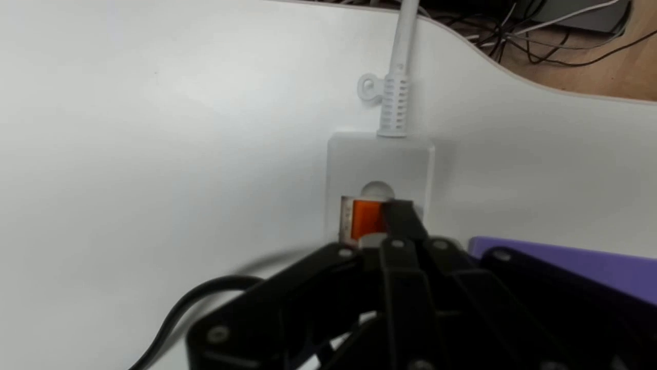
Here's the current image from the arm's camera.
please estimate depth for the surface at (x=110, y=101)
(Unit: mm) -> The camera is 214 millimeters from the surface at (x=110, y=101).
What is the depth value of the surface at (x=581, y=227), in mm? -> It's roughly 206 millimeters from the lens.
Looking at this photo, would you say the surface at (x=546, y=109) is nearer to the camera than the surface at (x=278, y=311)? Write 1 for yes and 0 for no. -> 0
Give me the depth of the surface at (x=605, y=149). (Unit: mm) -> 197 millimeters.
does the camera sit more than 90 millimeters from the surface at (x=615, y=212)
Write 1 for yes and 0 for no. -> 1
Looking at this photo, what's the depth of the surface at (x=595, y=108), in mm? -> 193 millimeters from the camera.
